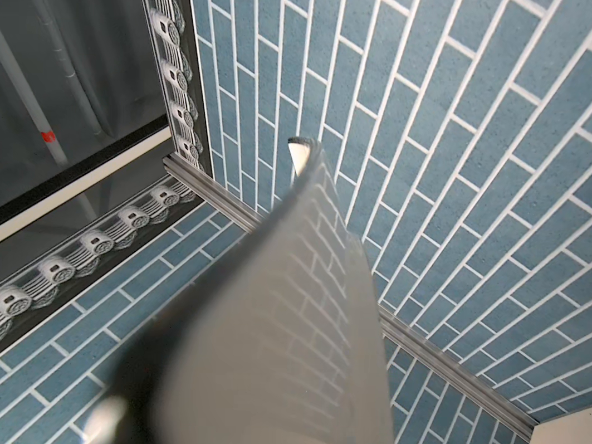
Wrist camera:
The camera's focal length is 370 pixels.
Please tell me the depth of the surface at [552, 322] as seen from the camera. approximately 49.8 cm
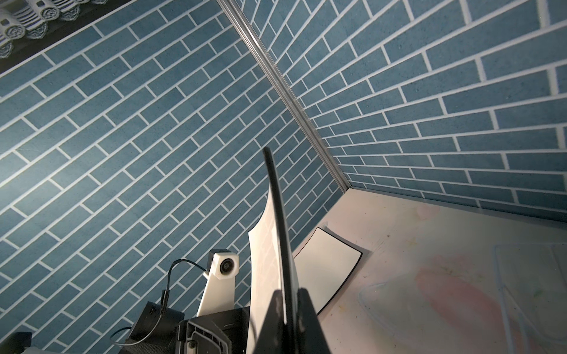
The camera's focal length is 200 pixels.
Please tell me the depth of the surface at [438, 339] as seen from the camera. approximately 32.6 cm
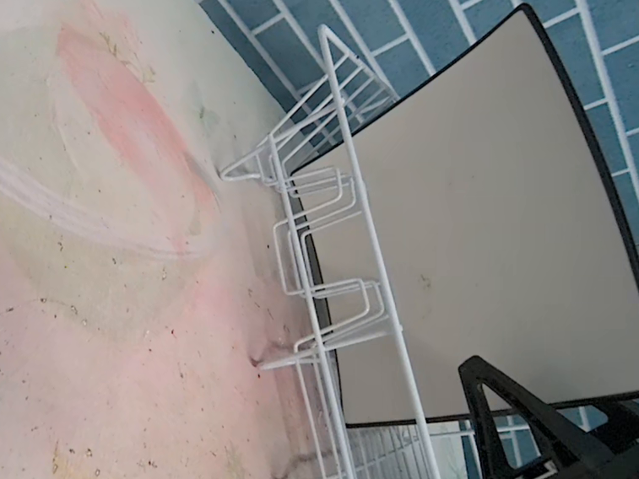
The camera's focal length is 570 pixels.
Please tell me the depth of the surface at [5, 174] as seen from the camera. approximately 26.5 cm
